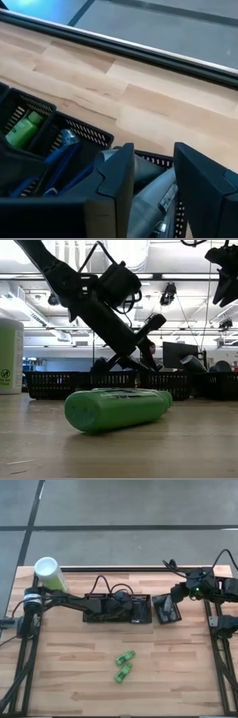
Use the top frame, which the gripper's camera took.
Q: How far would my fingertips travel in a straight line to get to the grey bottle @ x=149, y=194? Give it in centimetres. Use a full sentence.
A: The grey bottle @ x=149, y=194 is located 15 centimetres from the end effector's fingertips.
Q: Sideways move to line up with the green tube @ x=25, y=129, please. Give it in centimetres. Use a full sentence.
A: The TCP must translate sideways to align with the green tube @ x=25, y=129, by 20 centimetres to the left.
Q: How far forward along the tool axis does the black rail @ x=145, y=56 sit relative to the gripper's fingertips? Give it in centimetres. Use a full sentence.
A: For the fingertips to be even with the black rail @ x=145, y=56, the arm must advance 33 centimetres.
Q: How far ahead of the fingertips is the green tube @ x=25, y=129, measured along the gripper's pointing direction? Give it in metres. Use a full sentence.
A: The axial distance from the jaws to the green tube @ x=25, y=129 is 0.24 metres.
